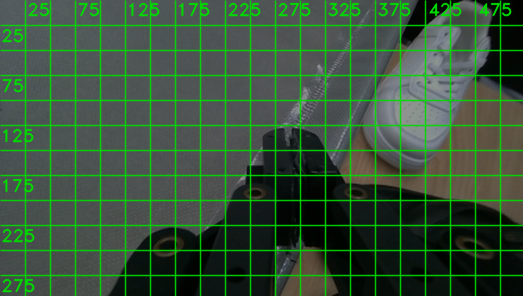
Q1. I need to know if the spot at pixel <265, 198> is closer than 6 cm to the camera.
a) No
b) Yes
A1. a) No

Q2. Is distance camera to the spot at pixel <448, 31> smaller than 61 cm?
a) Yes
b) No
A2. a) Yes

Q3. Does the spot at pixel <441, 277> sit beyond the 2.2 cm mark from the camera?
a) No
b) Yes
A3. b) Yes

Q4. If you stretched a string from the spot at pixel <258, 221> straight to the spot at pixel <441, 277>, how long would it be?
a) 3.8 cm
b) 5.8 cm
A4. a) 3.8 cm

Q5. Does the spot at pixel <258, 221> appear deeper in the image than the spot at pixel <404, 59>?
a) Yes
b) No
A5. b) No

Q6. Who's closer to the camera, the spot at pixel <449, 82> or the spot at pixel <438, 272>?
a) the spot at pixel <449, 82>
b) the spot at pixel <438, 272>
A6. b) the spot at pixel <438, 272>

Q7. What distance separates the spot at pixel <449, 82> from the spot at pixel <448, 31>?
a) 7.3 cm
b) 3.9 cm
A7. a) 7.3 cm

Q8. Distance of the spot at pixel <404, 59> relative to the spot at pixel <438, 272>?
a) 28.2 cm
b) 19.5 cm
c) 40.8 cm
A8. c) 40.8 cm

